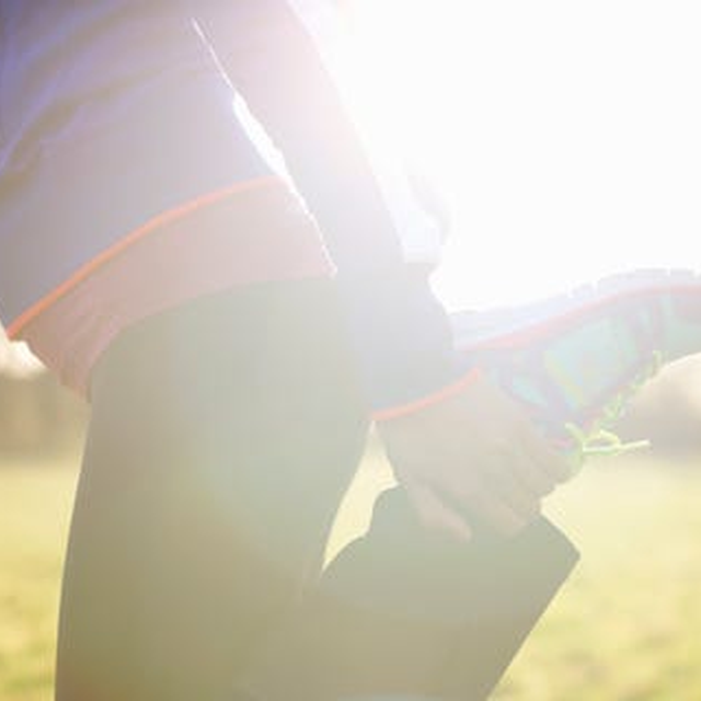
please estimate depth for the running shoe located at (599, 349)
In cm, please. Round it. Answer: around 76 cm
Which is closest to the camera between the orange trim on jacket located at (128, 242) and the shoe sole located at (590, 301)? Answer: the orange trim on jacket
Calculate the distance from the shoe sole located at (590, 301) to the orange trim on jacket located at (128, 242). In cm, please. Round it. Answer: around 33 cm
